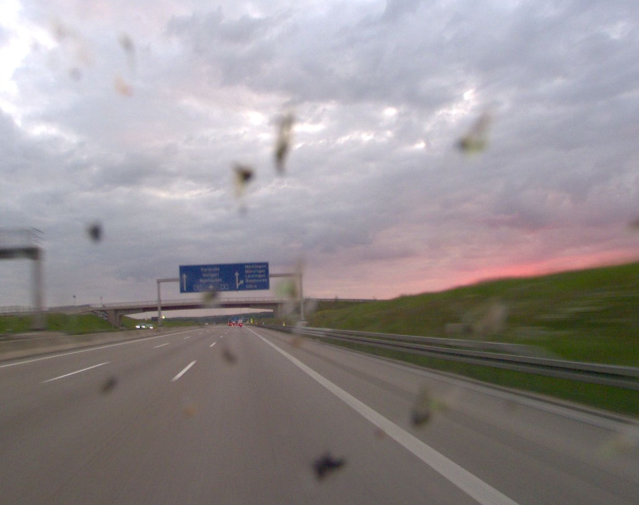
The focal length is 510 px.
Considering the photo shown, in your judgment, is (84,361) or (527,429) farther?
(84,361)

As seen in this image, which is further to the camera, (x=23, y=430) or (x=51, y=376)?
(x=51, y=376)

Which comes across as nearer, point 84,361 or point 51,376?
point 51,376

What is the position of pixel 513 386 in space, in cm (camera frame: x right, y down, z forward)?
(395, 283, 1142)

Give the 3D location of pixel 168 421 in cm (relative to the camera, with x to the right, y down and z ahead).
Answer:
(-234, 254, 736)

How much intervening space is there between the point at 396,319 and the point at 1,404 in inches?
1085

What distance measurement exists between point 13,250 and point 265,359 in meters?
16.6

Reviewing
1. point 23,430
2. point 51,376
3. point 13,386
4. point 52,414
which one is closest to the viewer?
point 23,430

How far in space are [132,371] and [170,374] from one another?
5.58 feet

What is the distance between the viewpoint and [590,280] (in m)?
20.1

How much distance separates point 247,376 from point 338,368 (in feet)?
11.4

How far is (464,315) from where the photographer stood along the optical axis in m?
24.4

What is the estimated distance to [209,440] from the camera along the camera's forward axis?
6.21 metres

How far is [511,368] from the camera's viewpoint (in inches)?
431

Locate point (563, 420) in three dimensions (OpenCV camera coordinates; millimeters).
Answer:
(3438, 2443, 7923)

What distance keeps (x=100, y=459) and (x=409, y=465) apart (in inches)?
132

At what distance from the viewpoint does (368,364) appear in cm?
1745

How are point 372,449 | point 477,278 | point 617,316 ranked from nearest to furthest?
point 372,449 < point 617,316 < point 477,278

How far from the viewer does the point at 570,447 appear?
627 centimetres

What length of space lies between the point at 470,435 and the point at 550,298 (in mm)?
13783

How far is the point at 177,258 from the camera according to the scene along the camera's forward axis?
234ft

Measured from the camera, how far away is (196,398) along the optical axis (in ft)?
31.9

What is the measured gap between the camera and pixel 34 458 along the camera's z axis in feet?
17.0
